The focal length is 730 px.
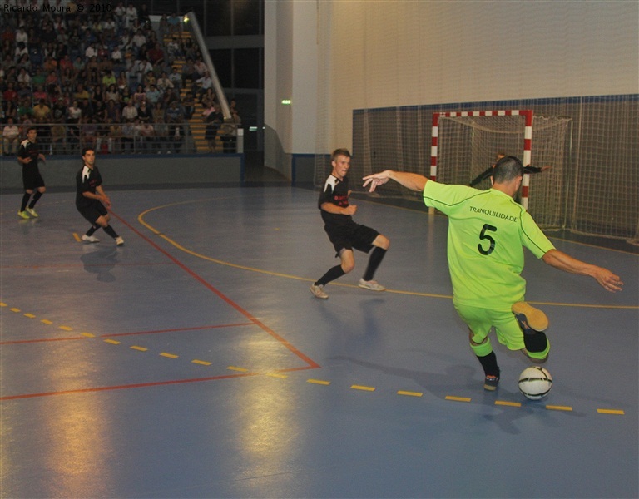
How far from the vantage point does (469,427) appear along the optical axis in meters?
5.55

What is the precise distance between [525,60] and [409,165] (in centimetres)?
581

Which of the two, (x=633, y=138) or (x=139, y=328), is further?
(x=633, y=138)

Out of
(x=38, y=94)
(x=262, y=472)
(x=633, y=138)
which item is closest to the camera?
(x=262, y=472)

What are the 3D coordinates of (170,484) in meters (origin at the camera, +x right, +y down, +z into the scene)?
(-0.94, 1.49, 4.59)

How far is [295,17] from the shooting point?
92.5 feet

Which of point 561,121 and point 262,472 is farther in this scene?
point 561,121

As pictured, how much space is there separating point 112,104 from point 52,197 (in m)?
6.28

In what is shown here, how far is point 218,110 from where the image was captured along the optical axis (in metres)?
29.2

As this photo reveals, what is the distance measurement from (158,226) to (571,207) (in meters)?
9.34

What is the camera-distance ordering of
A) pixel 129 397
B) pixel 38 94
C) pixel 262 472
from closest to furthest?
pixel 262 472 < pixel 129 397 < pixel 38 94

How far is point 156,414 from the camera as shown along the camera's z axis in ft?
18.7

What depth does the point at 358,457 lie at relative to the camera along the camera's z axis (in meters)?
5.01

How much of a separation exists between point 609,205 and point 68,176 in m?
18.8

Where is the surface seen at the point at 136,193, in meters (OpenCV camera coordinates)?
(-6.03, -1.85, 23.94)

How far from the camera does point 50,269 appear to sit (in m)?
11.5

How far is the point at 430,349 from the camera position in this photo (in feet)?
24.5

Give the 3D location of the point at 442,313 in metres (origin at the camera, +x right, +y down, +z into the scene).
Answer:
(1.51, 0.79, 8.92)

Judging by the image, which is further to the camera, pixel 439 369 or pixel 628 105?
pixel 628 105

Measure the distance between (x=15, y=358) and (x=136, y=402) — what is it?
1.81m

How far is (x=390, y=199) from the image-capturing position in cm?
2288

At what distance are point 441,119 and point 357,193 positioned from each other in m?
4.04

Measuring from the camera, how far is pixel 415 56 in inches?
875
